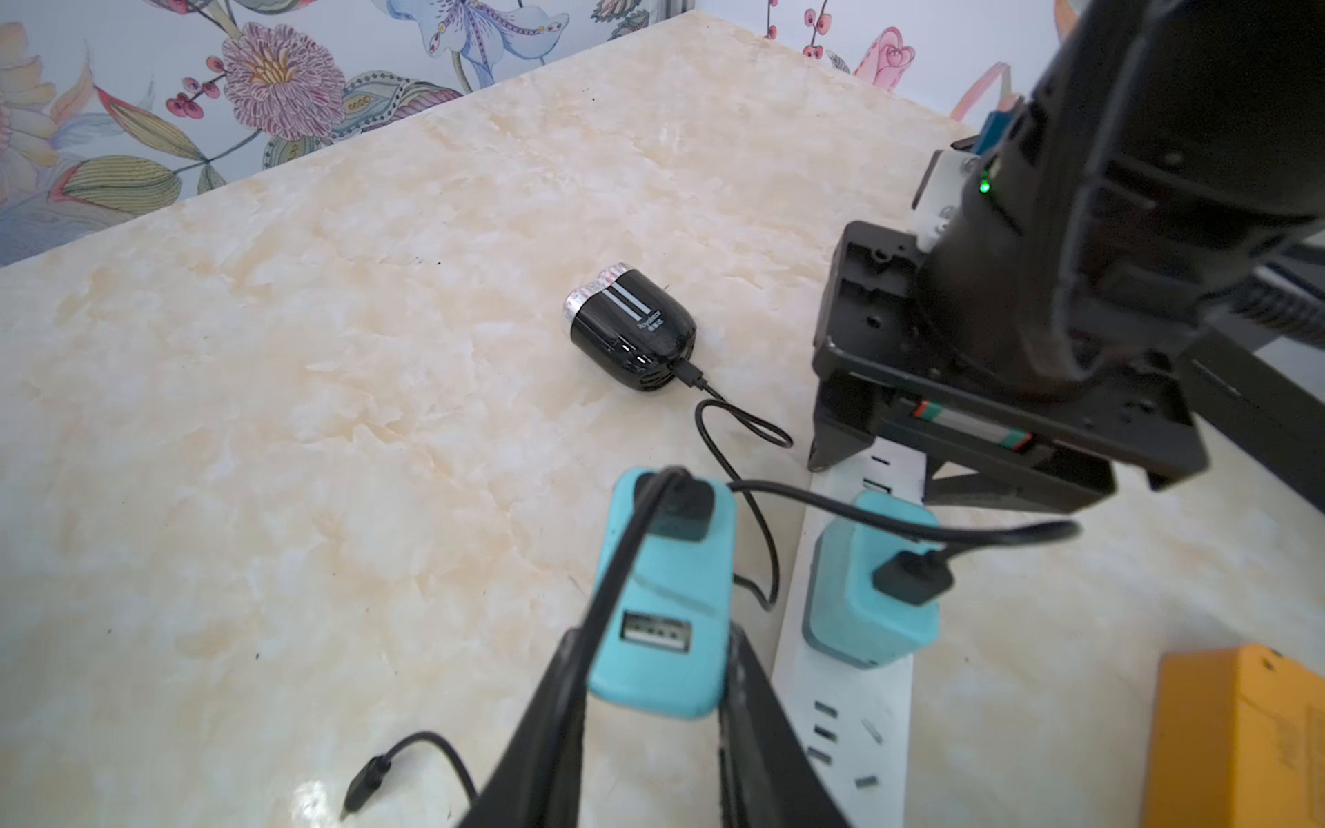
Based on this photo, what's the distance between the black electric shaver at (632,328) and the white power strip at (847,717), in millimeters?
176 mm.

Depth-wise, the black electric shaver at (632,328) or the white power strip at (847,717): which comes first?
The white power strip.

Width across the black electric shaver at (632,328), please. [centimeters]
6.4 cm.

